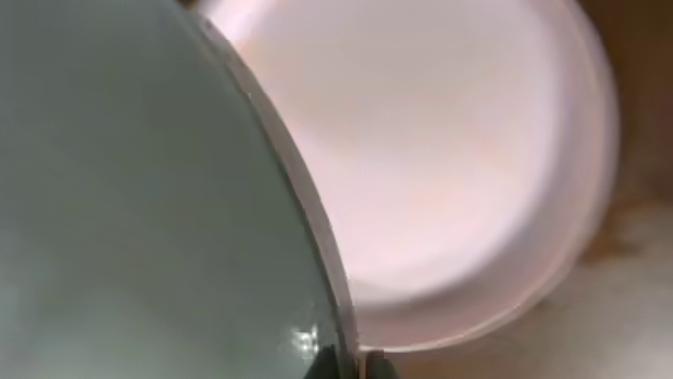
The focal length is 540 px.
depth at the spot at [530, 363]:
258 mm
camera proximity the spot at [604, 178] vs the spot at [55, 358]:
the spot at [55, 358]
the spot at [281, 50] range from camera:
243 mm
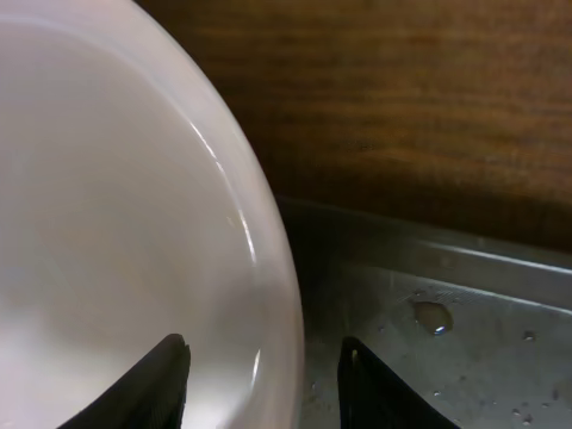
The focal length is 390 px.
depth at the spot at [389, 80]:
115 mm
the spot at [447, 188] range from camera:
113 mm
